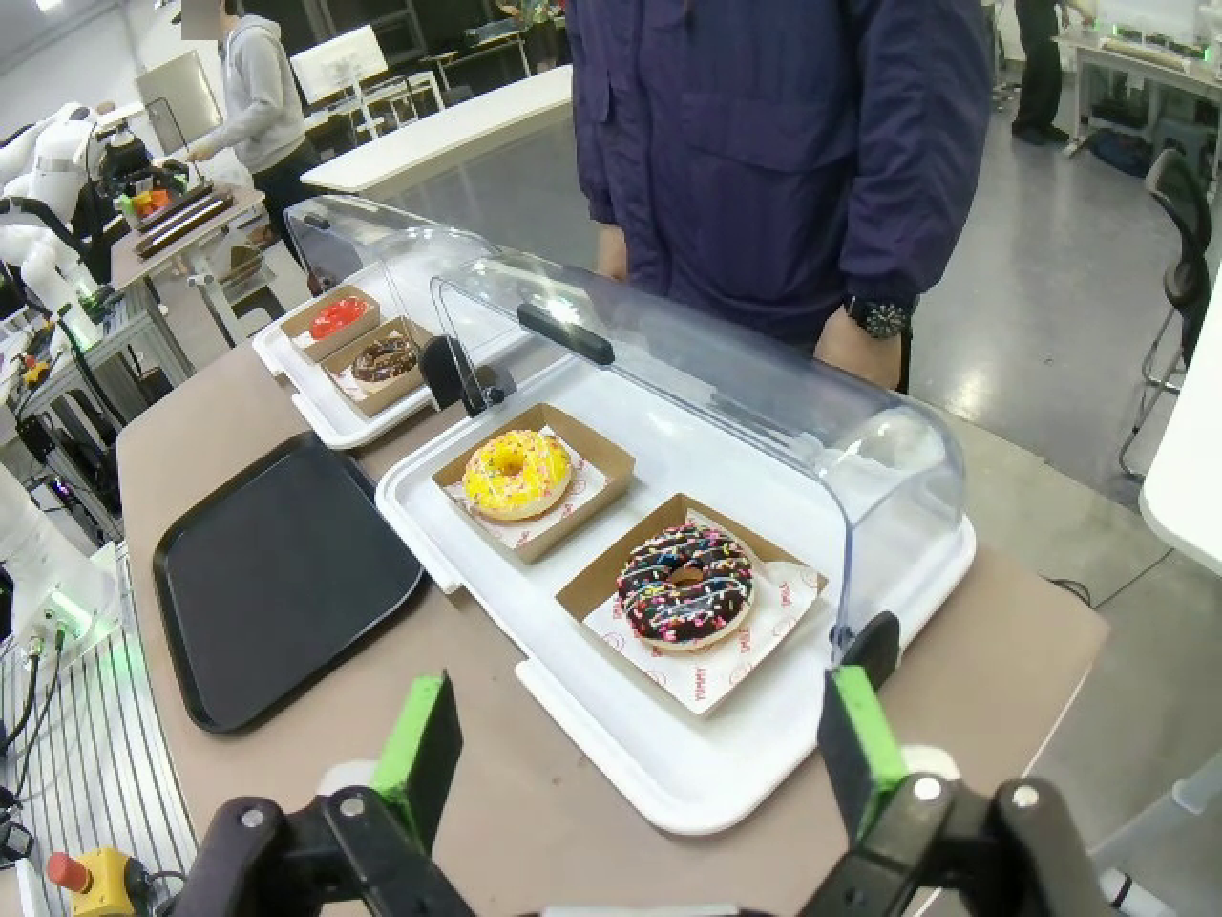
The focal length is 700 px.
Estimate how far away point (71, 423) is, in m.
1.607
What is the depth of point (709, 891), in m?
0.340
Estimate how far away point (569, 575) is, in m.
0.526
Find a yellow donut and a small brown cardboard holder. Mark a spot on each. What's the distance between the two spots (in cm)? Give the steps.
Yellow donut: at (516, 478), depth ~ 56.5 cm
Small brown cardboard holder: at (527, 539), depth ~ 53.5 cm
Difference across the image ~ 4.9 cm
Depth difference = 56.5 - 53.5 = 3.0 cm
Total distance = sqrt(difference across the image**2 + depth difference**2) = sqrt(4.9**2 + 3.0**2) = 5.7 cm
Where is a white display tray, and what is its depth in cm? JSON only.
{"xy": [694, 774], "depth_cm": 39.1}
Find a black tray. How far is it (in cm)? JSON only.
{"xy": [281, 572], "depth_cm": 62.2}
